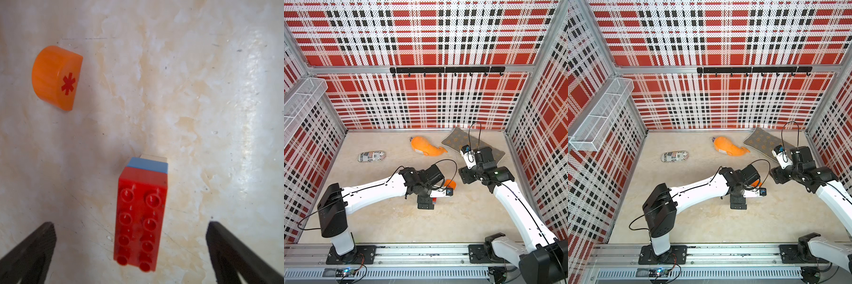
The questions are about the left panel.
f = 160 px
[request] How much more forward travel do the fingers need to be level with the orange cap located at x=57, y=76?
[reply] 110 millimetres
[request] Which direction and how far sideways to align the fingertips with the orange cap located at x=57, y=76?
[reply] left: 74 millimetres
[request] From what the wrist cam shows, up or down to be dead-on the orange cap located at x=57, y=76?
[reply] up
